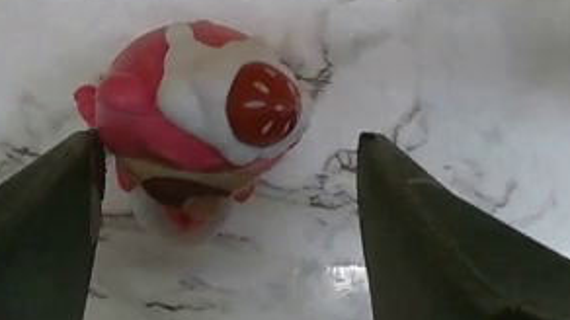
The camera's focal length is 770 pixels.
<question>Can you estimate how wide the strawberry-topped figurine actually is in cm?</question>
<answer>4.0 centimeters.</answer>
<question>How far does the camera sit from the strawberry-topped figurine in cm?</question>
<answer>13.5 centimeters.</answer>
